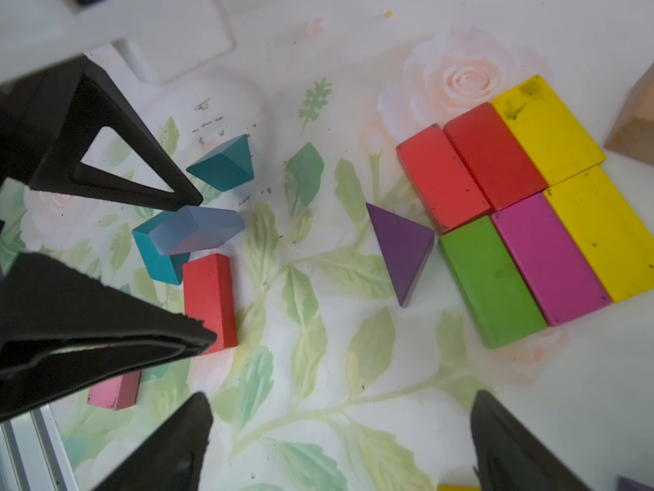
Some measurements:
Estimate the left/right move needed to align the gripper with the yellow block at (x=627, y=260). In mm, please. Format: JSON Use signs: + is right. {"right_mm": 137}
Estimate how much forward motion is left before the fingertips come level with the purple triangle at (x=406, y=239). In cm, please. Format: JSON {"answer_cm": 8.2}
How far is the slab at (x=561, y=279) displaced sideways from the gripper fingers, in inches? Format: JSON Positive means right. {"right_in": 4.3}
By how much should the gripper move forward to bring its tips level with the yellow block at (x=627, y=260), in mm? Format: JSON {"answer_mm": 64}
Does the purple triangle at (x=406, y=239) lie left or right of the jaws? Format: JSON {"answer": "right"}
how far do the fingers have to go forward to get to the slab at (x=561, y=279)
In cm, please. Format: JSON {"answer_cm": 6.5}
